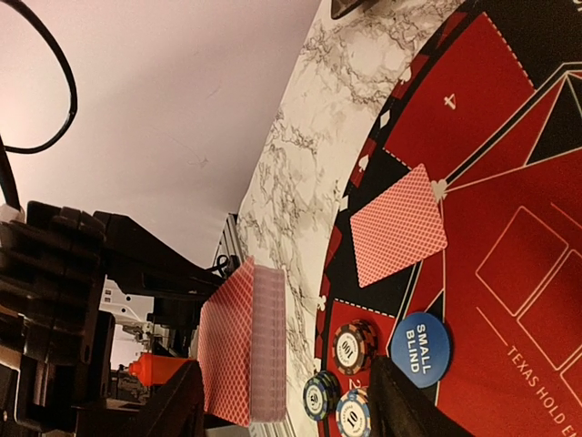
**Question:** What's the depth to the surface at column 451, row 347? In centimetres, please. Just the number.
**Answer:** 15.3

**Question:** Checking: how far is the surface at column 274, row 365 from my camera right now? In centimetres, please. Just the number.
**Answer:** 10.6

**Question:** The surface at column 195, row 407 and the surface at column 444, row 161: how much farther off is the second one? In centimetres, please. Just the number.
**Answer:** 10.2

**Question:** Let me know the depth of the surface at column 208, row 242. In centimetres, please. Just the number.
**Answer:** 71.8

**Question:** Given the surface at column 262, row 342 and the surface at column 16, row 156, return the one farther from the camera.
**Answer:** surface at column 16, row 156

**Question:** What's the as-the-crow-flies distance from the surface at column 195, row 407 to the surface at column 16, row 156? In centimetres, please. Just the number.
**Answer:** 67.7

